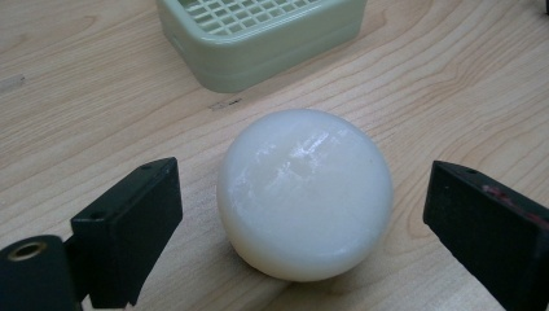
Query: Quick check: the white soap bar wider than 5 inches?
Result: no
